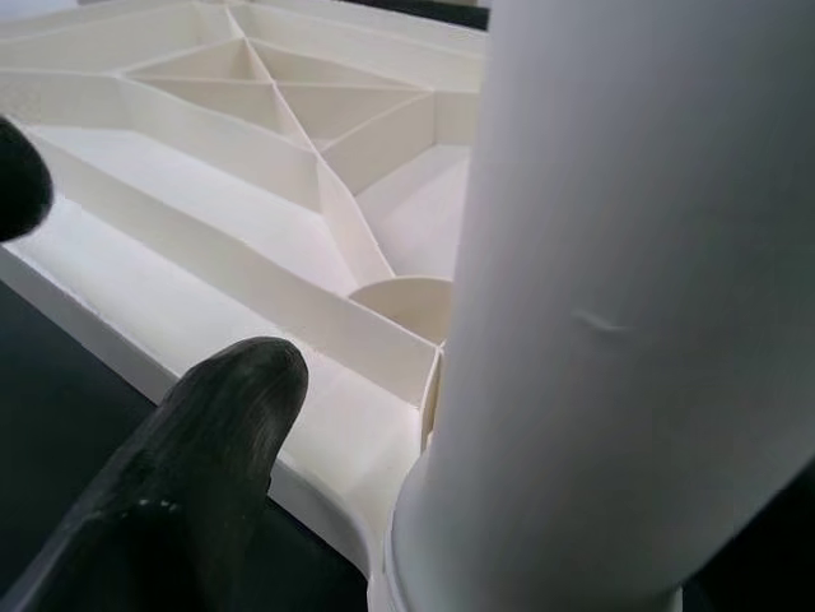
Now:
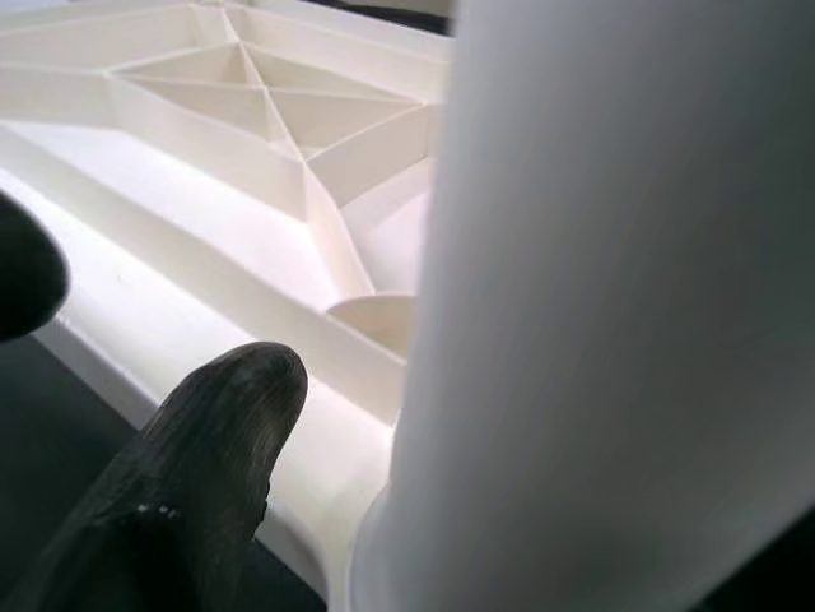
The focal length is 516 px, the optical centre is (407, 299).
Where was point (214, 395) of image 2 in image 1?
on the gripper
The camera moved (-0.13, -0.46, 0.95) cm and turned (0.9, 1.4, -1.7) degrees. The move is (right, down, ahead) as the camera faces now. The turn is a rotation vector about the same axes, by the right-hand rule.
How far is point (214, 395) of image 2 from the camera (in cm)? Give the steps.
In image 1: it moves with the camera, so can't triangulate
Depth by eye ≈ 7.3 cm
